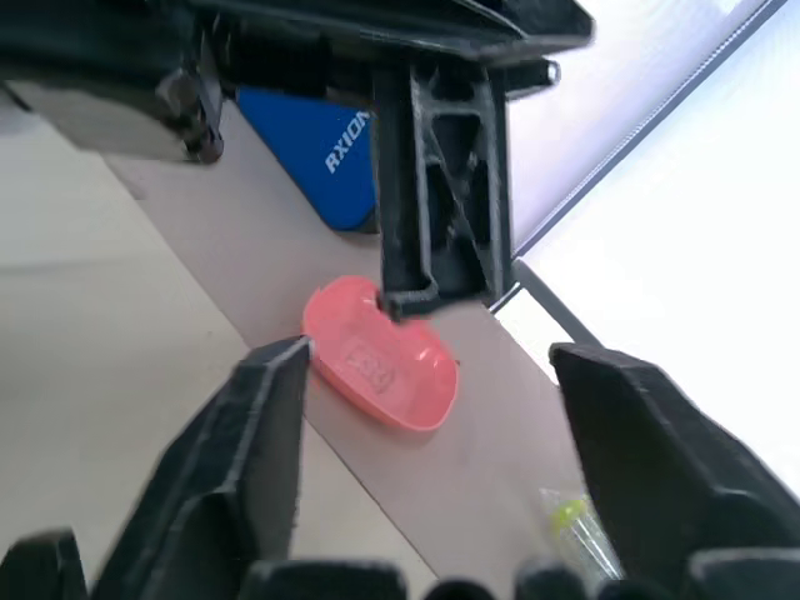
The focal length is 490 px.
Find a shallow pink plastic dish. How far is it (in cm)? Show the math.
Pixel: (381, 359)
Edge pixels: (307, 302), (450, 409)
Span in the image = √((450 − 307)² + (409 − 302)²) = 179 px
Actual span ≈ 15.2 cm
Distance = focal length × actual span / span in the image = 490 × 15.2 / 179 = 41.6 cm
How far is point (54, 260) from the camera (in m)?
0.299
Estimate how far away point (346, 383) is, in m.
0.370
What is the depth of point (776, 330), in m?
0.757
